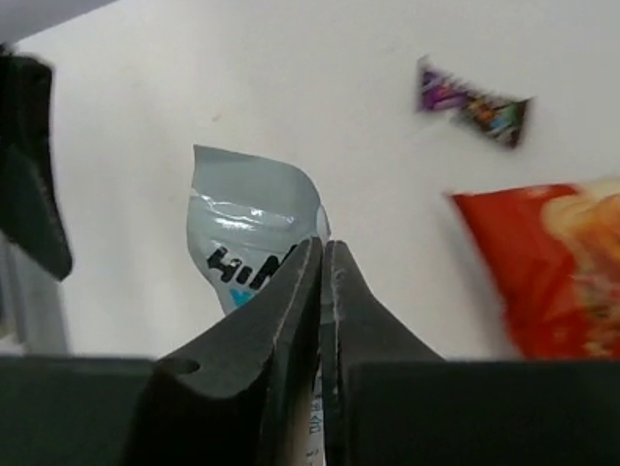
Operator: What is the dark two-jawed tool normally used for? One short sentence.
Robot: It is used to grasp and hold objects.
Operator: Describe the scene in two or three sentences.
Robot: A dark gripper is over a pale surface, with a light grey packet with dark lettering at its jaws. A red and orange packet lies to the right, and a small, colourful wrapper is near the top right. Another dark object is partly visible at the left edge.
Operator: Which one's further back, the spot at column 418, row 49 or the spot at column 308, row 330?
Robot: spot at column 418, row 49
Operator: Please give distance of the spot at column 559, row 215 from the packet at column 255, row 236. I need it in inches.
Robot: 13.6
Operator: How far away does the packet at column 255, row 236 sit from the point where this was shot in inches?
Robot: 6.3
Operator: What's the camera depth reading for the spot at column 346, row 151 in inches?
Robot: 24.4
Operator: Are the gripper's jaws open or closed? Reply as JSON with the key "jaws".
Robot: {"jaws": "closed"}
